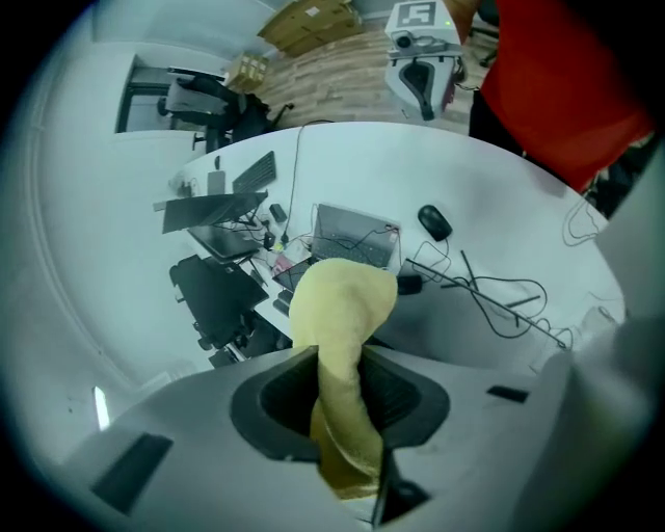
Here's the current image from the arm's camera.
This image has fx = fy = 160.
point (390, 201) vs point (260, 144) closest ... point (390, 201)
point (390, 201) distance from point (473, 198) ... 24.7 cm
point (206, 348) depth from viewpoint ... 211.5 cm
